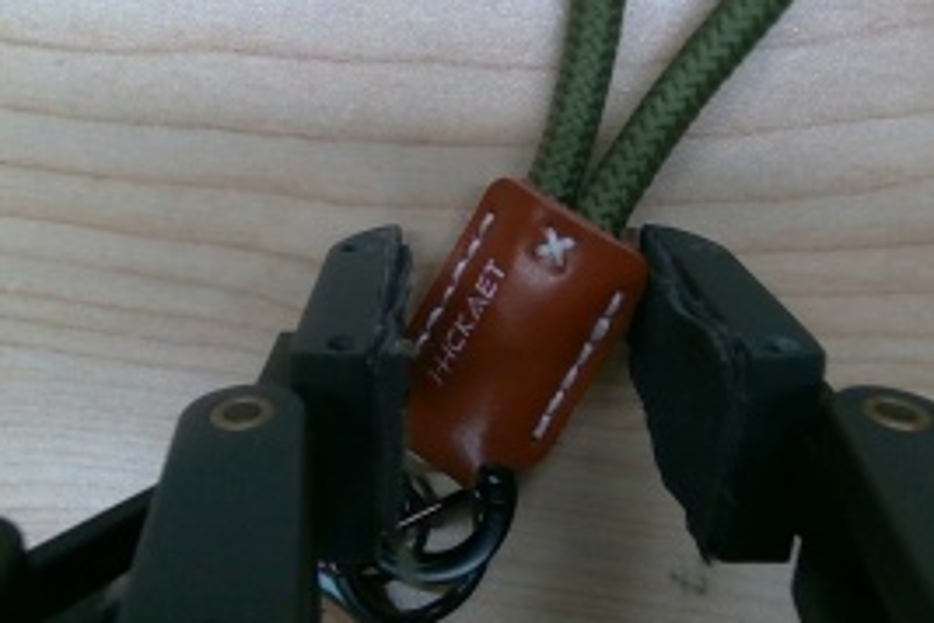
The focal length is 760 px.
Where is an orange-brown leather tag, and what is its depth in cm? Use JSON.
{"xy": [519, 320], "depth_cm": 8.3}
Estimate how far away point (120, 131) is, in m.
0.11
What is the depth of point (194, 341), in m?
0.11
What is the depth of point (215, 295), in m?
0.11
